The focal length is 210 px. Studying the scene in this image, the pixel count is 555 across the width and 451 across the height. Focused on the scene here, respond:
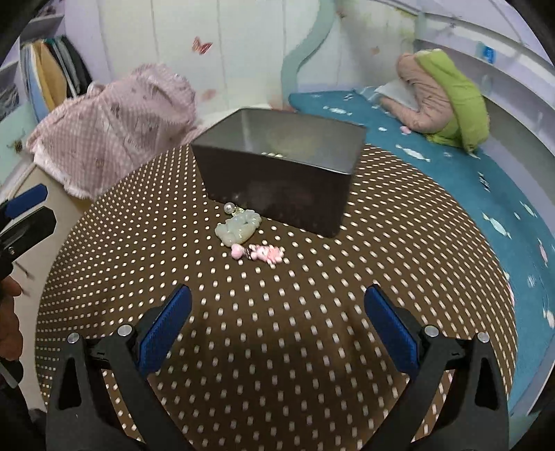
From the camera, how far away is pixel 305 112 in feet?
3.54

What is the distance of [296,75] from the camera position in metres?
1.17

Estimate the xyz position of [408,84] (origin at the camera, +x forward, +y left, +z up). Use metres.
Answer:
(0.880, -0.780, 0.841)

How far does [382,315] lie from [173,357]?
0.14m

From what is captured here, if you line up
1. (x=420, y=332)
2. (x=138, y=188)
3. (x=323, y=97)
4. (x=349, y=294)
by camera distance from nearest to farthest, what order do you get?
1. (x=420, y=332)
2. (x=349, y=294)
3. (x=138, y=188)
4. (x=323, y=97)

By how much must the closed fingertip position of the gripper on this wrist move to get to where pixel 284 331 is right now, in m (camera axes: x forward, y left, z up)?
(0.004, -0.004, -0.036)

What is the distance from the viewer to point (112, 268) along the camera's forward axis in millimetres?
168

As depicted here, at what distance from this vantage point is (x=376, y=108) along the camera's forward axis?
1.13 meters

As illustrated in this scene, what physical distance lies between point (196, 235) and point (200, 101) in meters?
1.35

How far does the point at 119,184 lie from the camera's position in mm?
263

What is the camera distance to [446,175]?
684mm

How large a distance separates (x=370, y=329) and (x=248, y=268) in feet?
0.34

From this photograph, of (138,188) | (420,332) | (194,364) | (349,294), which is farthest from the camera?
(138,188)

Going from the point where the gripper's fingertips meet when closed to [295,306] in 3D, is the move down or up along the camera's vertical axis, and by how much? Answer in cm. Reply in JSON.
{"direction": "down", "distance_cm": 2.1}

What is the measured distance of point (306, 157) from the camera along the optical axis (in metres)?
0.14

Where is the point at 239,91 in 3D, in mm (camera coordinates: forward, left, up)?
(1193, 250, 886)

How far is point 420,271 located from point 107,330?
28.2 centimetres

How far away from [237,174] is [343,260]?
0.368 feet

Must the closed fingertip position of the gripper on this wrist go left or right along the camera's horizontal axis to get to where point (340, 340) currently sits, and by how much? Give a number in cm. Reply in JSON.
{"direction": "right", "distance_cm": 4.2}

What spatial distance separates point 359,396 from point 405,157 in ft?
3.03

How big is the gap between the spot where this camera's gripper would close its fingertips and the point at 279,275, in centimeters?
3.3

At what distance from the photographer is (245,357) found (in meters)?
0.12

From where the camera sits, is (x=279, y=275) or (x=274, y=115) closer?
(x=279, y=275)

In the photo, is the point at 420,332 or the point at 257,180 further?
the point at 257,180

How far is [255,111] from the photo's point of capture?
0.708 ft

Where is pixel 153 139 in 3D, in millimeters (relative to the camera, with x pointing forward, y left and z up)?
(773, 543, 378)
